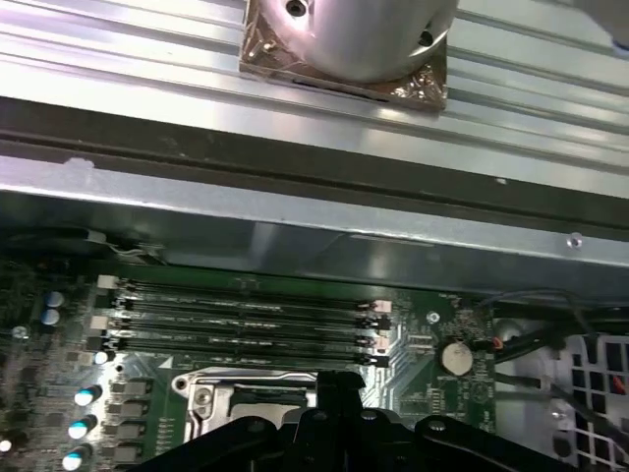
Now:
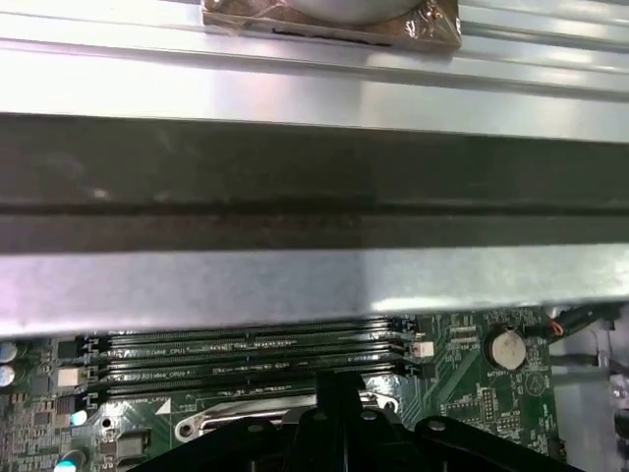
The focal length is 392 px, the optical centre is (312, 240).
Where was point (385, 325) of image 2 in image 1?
[354, 323]
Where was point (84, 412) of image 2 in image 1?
[104, 354]
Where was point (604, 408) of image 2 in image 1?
[543, 426]
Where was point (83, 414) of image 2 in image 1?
[103, 355]
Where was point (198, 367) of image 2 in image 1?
[197, 334]
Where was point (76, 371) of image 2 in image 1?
[105, 318]
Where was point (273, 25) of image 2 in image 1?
[294, 77]
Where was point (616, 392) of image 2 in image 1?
[556, 414]
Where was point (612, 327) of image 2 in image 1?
[558, 357]
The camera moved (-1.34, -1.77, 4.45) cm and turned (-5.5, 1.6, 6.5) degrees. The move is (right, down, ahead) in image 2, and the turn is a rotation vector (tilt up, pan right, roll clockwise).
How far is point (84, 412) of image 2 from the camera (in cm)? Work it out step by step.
Same point in image 1: (104, 354)
Lens distortion: small
Without the rotation = (104, 354) rotated by (5.5, -1.6, -6.5) degrees = (107, 339)
Disparity in y = 339 - 412 = -73 px
Pixels from centre = 339 - 240 = 99 px
Depth = (focal length * move down - pixels from centre * move ahead) / disparity = (392 * (-1.77) - 99 * 4.45) / (-73) = (-693.84 - 440.55) / (-73) = -1134.39 / (-73) = 15.5 cm
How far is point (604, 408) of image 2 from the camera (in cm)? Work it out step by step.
Same point in image 1: (543, 426)
Lens distortion: small
Without the rotation = (543, 426) rotated by (5.5, -1.6, -6.5) degrees = (537, 354)
Disparity in x = 537 - 604 = -67 px
Pixels from centre = 537 - 312 = 225 px
Depth = (focal length * move right - pixels from centre * move ahead) / disparity = (392 * (-1.34) - 225 * 4.45) / (-67) = (-525.28 - 1001.25) / (-67) = -1526.53 / (-67) = 22.8 cm
